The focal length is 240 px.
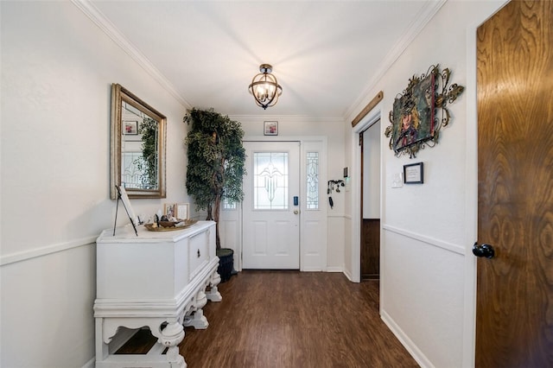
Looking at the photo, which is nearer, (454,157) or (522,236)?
(522,236)

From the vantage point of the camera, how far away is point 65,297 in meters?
1.41

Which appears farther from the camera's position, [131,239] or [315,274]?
[315,274]

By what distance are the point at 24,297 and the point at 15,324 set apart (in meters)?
0.12

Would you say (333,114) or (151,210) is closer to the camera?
(151,210)

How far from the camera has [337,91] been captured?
282cm

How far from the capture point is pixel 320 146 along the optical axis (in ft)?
12.3

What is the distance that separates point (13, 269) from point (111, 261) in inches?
18.7

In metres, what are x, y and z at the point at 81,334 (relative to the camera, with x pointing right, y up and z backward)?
(-1.26, -0.97, -1.52)

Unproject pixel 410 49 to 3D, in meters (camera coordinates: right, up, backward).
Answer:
(1.04, 1.04, -1.82)

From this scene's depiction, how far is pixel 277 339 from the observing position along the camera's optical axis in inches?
78.0

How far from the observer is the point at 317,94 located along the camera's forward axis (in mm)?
2912

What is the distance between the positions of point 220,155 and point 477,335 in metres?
2.92

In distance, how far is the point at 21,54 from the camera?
1.17 m

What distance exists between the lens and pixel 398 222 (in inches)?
79.4

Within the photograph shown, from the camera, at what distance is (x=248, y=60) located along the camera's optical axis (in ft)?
7.04

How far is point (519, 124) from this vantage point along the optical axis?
1014 millimetres

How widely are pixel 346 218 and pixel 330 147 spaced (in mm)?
1136

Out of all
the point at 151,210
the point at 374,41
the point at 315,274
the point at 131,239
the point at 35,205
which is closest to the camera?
the point at 35,205

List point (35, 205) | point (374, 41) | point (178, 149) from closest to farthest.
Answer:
1. point (35, 205)
2. point (374, 41)
3. point (178, 149)

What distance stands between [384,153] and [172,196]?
239cm

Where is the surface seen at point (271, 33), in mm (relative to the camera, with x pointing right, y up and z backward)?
(-36, 1146, -1791)

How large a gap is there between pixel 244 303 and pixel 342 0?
2.85 m
